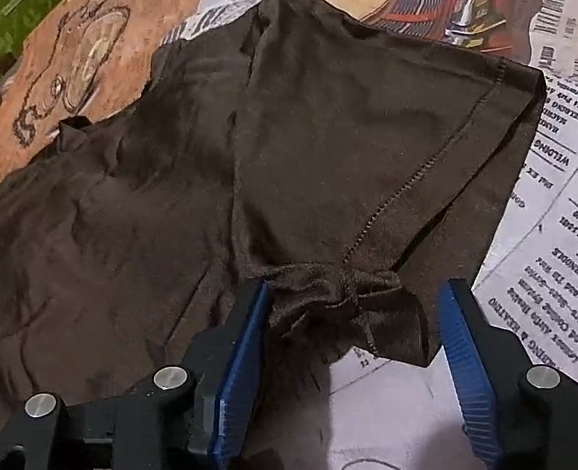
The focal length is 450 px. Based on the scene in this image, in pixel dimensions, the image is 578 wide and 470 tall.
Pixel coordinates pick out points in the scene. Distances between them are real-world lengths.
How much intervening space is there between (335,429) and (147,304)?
0.09 metres

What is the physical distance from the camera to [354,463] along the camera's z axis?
0.334ft

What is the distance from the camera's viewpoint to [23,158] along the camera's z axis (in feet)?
1.53

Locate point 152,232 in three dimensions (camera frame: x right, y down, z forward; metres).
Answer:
(-0.057, 0.000, 0.181)

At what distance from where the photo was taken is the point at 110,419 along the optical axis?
73 millimetres

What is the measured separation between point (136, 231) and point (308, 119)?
0.09 m

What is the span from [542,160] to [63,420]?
0.467 ft

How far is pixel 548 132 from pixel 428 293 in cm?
6.6

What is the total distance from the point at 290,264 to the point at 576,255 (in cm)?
8.4

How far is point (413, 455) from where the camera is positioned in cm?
9.7

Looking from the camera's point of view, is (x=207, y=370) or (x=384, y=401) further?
(x=384, y=401)

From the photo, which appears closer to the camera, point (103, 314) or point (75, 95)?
point (103, 314)

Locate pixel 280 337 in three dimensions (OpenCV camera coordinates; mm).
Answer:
(-3, 30, 130)

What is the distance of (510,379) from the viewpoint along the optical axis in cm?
7.3

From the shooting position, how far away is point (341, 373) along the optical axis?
120 mm

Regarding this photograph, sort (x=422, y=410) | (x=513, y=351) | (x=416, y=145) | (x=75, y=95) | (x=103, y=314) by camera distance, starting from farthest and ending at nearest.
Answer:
(x=75, y=95), (x=103, y=314), (x=416, y=145), (x=422, y=410), (x=513, y=351)

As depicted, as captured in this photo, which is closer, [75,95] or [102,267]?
[102,267]

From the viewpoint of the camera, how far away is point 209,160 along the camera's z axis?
0.586 feet

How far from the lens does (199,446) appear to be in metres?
0.07

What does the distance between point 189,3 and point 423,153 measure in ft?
1.20

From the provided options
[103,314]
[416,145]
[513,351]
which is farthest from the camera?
[103,314]

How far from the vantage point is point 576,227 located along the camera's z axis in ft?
0.34

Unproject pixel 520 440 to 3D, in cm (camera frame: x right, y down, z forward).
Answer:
(3.7, 3.5, 6.2)
